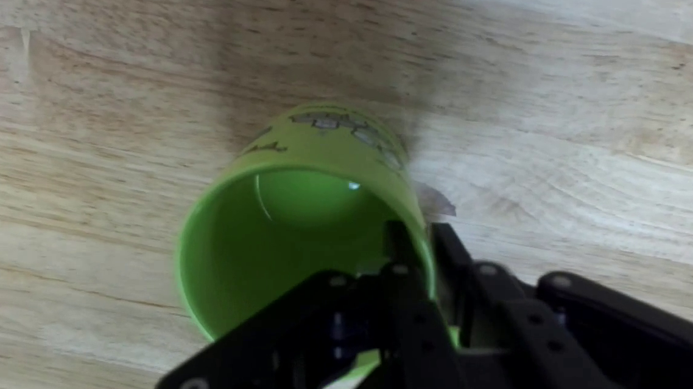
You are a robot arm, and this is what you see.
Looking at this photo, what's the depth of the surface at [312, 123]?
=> 16.9 centimetres, roughly.
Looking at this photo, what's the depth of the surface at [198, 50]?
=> 21.1 centimetres, roughly.
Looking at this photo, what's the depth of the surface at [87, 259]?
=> 26.2 centimetres, roughly.
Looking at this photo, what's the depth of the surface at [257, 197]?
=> 22.8 centimetres, roughly.
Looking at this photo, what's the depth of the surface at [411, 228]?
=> 14.0 centimetres, roughly.
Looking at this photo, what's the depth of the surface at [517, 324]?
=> 9.6 centimetres, roughly.
